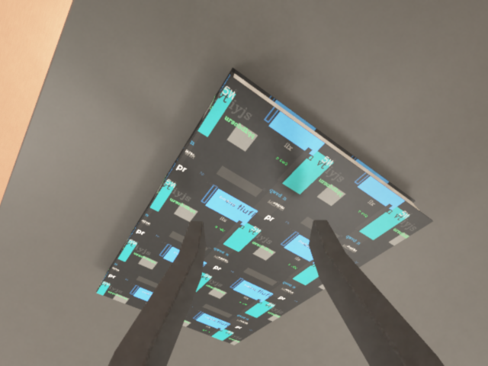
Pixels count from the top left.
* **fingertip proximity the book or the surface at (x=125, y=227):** The book
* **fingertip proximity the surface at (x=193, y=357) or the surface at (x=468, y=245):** The surface at (x=468, y=245)
